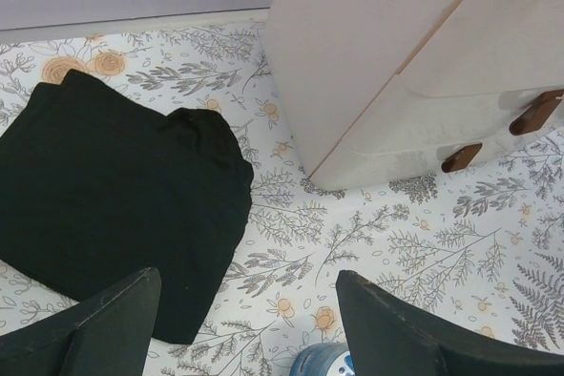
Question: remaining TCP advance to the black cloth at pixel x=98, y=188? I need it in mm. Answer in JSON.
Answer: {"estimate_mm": 137}

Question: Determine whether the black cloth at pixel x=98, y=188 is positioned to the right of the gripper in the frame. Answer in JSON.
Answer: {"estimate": false}

